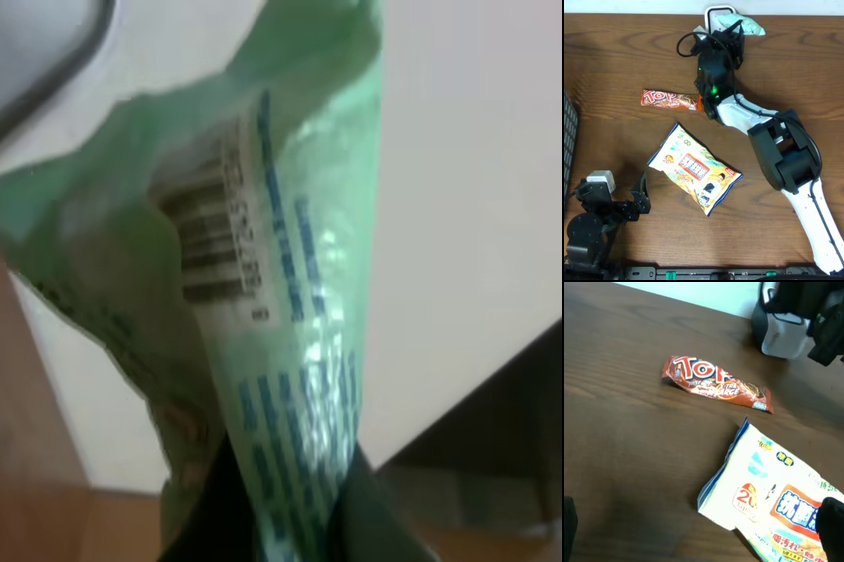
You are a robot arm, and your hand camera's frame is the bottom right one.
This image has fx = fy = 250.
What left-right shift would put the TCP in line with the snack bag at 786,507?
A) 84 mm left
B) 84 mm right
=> B)
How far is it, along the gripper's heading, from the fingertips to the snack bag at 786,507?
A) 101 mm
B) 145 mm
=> A)
